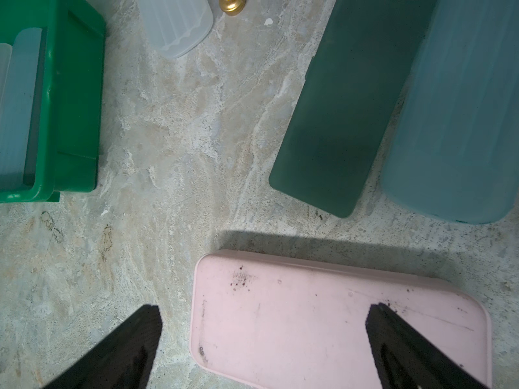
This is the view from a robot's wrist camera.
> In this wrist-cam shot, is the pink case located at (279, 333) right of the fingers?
yes
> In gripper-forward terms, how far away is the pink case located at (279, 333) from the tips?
approx. 3.8 centimeters
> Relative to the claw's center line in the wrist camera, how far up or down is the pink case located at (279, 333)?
down by 7.0 centimeters
